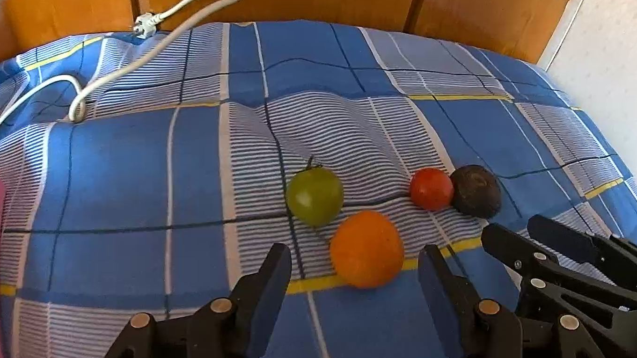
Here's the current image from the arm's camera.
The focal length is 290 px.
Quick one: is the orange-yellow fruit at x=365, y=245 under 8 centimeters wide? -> yes
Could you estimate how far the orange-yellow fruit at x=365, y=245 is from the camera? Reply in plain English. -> 13.5 centimeters.
